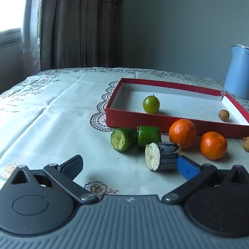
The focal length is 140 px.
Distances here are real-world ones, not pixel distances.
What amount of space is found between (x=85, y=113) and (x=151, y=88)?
0.195 metres

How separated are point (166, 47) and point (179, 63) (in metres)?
0.182

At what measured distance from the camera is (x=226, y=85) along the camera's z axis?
20.00 inches

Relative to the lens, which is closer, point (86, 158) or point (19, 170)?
point (19, 170)

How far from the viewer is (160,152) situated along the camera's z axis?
5.85 inches

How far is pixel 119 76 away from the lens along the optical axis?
0.499 m

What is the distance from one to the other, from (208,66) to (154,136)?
46.42 inches

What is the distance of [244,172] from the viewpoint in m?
0.067

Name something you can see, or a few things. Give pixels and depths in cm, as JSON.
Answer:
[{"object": "cut dark stub", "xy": [162, 156], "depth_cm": 14.7}, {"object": "tabletop", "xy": [48, 115], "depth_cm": 26.2}, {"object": "red tray", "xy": [134, 119], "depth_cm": 22.0}]

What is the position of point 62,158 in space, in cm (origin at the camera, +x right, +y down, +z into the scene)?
(-8.3, 4.5, 17.3)

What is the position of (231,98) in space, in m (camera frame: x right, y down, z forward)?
(0.301, -0.073, 0.316)

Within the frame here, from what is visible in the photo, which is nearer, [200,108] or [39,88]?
[200,108]

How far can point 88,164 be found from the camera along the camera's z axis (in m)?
0.169

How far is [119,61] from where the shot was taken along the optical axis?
1.304m

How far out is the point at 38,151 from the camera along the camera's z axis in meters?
0.178

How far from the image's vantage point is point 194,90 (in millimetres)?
363

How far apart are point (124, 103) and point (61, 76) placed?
33.9 centimetres

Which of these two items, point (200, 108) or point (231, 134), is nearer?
point (231, 134)
